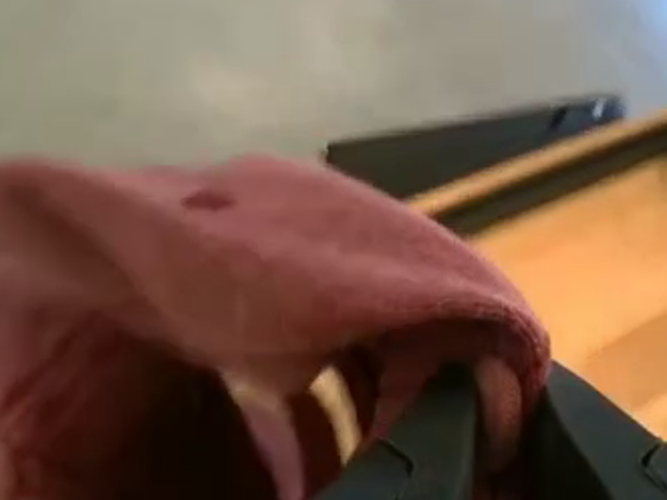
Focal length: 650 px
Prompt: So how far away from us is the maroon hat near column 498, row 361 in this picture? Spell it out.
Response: Nine centimetres

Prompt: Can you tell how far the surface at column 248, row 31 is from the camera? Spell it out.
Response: One hundred fifty-nine centimetres

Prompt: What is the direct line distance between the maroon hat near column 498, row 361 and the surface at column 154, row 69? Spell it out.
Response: One hundred fifty-three centimetres

